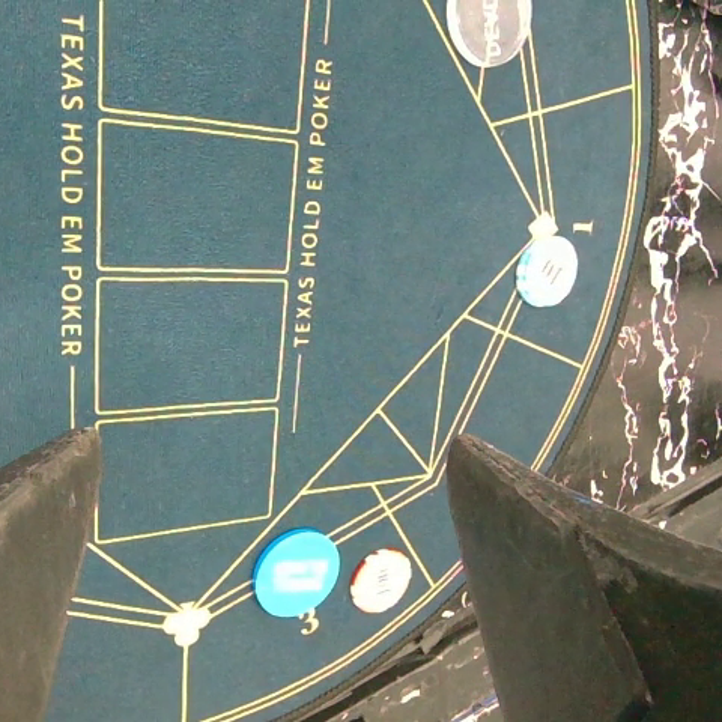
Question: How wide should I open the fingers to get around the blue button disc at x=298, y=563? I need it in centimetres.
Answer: roughly 5.0cm

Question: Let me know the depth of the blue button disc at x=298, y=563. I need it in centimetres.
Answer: roughly 34.7cm

